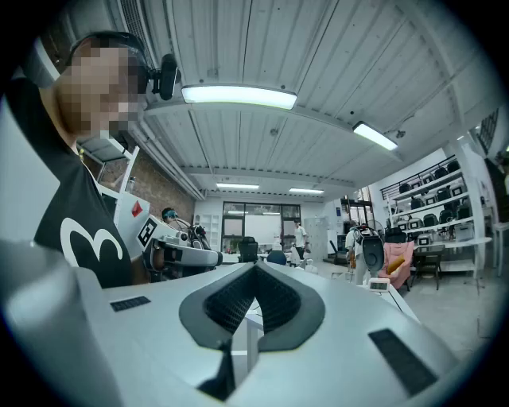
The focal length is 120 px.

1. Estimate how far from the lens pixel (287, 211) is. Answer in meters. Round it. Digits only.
5.0
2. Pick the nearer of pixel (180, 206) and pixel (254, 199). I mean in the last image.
pixel (180, 206)
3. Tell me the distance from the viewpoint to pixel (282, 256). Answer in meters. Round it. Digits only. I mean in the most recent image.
2.5
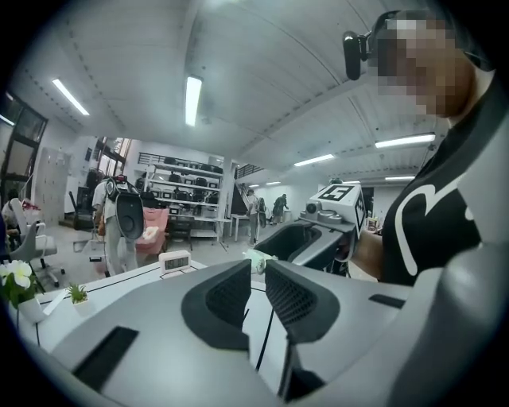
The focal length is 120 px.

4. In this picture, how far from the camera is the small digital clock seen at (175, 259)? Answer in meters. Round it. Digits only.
0.4
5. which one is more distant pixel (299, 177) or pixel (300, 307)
pixel (299, 177)
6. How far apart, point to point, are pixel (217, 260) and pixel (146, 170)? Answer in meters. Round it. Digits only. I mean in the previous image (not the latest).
2.6
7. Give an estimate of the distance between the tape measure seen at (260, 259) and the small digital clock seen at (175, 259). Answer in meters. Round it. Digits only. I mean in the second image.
0.5
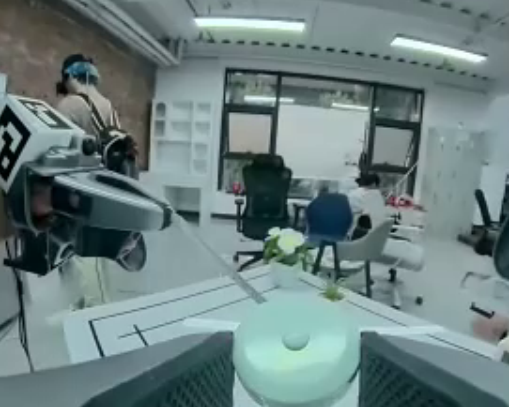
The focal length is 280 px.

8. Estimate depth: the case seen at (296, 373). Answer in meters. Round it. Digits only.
0.1
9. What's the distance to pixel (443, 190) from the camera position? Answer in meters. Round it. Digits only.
3.9
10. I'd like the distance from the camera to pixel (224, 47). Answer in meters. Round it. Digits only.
4.2
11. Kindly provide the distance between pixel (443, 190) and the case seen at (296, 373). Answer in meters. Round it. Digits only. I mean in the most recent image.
4.8
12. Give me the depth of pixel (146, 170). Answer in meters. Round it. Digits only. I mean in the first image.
1.7
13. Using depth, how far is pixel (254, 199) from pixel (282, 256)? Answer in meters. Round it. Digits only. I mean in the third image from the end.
2.8
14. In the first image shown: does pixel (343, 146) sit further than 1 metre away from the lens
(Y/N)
Y
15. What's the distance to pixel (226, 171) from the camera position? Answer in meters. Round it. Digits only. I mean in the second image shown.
3.7
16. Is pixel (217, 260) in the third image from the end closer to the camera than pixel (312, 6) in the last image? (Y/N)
Y
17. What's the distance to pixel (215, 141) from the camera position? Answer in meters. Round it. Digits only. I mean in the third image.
4.5
